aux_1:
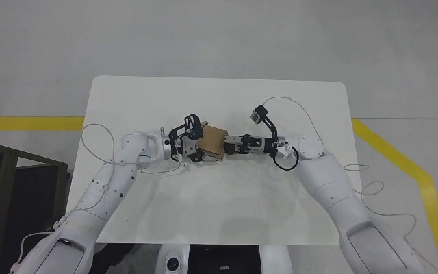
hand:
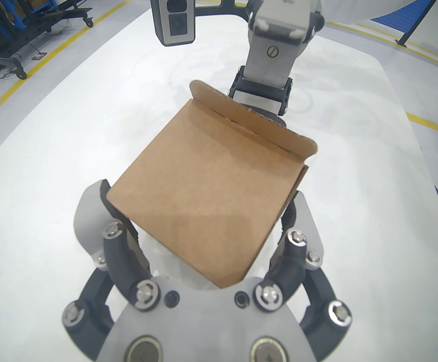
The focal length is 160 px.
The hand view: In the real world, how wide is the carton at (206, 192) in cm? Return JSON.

{"answer_cm": 9.0}

